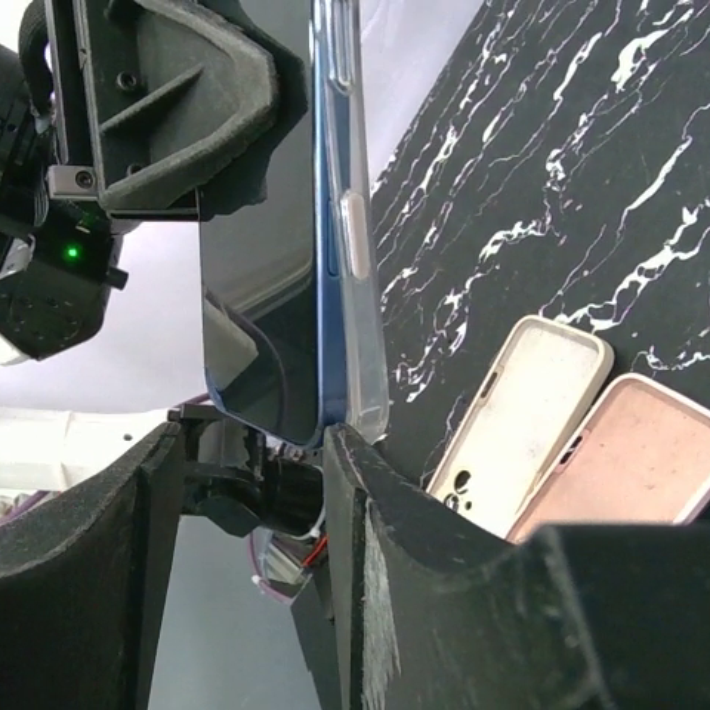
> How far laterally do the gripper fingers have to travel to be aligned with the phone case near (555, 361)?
right: 0.174 m
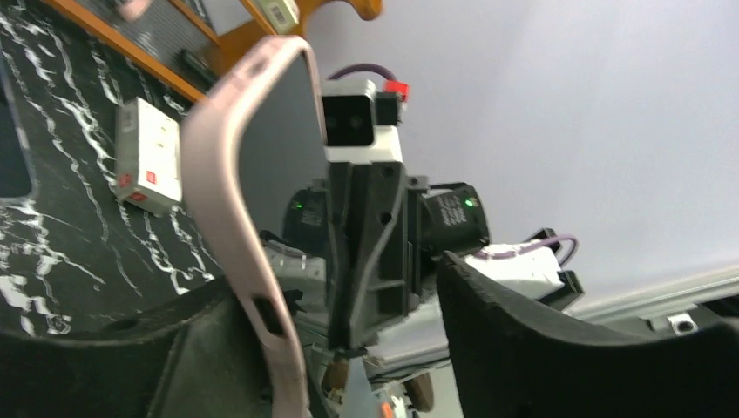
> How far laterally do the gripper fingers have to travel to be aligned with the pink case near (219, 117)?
left: 0.025 m
